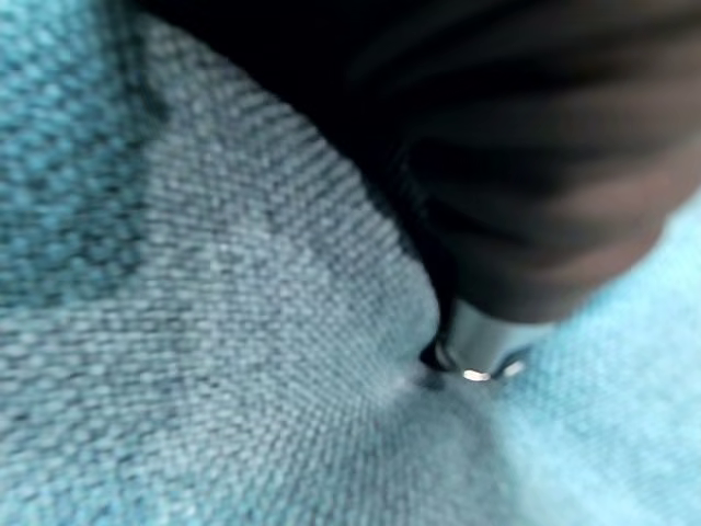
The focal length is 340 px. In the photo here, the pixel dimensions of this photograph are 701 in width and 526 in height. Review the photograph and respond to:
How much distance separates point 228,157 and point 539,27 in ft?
0.150

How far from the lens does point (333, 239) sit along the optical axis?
0.214 ft

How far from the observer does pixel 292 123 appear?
62 mm

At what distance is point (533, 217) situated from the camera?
0.163 feet

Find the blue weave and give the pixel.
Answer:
[220, 330]

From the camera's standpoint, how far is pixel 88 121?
0.139 ft

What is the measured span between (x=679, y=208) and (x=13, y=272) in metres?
0.095

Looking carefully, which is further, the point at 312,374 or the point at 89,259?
the point at 312,374

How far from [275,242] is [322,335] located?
2.0 cm

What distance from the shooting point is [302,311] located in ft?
0.211

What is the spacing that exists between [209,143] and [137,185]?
13 mm

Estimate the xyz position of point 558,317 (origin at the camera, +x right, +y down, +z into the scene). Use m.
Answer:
(0.044, 0.008, 0.076)

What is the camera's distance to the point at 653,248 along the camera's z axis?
0.066 metres

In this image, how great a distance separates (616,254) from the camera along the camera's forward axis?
6.1 cm

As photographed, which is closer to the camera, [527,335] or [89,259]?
[89,259]

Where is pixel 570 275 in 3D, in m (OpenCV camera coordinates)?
(0.040, -0.001, 0.064)

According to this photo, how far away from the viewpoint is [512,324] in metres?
0.077
